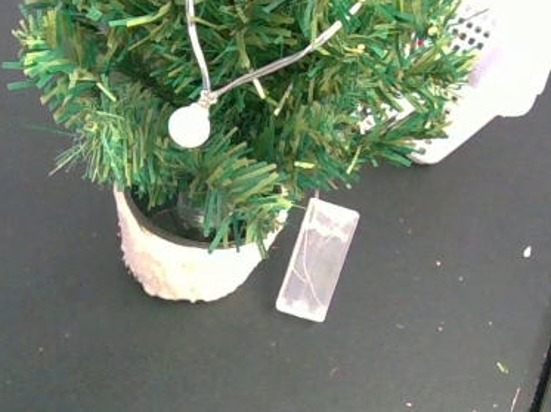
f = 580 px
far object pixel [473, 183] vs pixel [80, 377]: pixel [473, 183]
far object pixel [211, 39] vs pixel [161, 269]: pixel [161, 269]
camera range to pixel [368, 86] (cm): 23.2
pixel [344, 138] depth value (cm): 24.5
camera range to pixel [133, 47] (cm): 22.9
